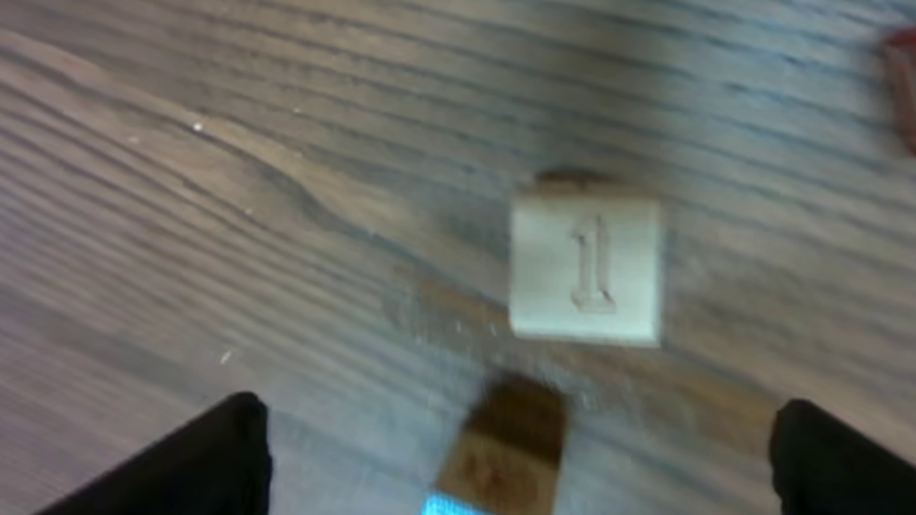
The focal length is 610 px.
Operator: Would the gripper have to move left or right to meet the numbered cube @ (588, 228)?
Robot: right
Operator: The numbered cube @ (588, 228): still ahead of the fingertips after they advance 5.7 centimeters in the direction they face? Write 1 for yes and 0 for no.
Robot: 0
